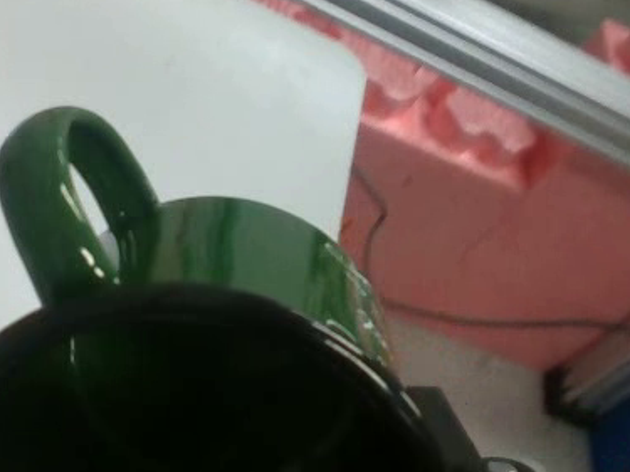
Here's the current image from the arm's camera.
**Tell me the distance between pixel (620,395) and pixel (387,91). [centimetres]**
Approx. 58.2 cm.

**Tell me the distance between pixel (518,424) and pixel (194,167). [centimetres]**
Approx. 93.0 cm.

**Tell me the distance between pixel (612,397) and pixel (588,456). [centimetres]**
Approx. 10.0 cm.

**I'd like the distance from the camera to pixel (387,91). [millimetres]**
Approx. 1170 mm.

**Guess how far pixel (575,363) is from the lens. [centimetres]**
Approx. 147.3 cm.

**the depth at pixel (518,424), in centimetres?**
Approx. 145.3 cm.

